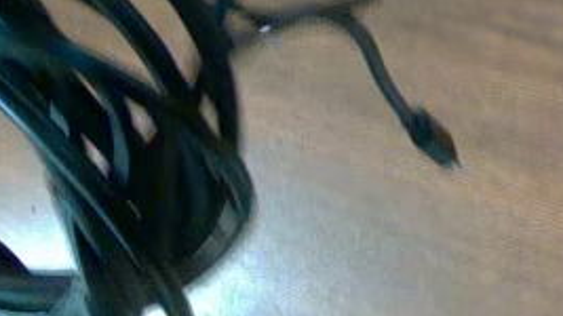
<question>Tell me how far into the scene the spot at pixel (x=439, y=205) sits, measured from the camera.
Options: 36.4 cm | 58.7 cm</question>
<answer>36.4 cm</answer>
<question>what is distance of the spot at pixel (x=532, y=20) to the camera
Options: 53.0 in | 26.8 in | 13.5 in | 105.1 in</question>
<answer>13.5 in</answer>
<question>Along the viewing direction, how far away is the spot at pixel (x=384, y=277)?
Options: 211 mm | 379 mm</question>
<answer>379 mm</answer>
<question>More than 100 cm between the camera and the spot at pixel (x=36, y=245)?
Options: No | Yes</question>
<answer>No</answer>
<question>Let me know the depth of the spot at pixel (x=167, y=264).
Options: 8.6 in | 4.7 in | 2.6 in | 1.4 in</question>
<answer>4.7 in</answer>
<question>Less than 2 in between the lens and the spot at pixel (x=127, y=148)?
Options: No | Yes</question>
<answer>No</answer>
